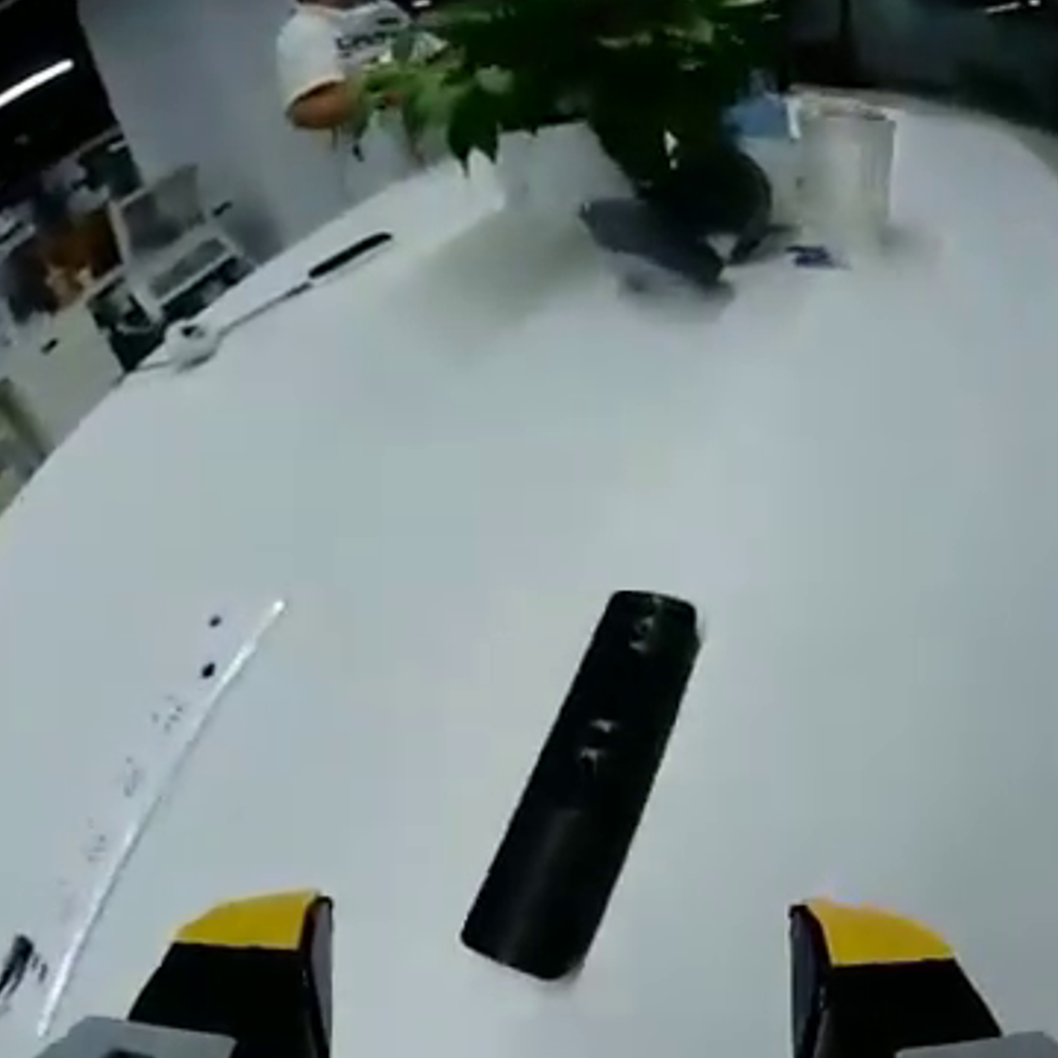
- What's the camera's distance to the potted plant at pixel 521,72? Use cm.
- 35.9 centimeters
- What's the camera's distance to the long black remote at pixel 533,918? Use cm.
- 18.4 centimeters
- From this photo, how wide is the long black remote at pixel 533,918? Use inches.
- 1.6 inches
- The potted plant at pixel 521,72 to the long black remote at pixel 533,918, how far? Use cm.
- 54.2 centimeters
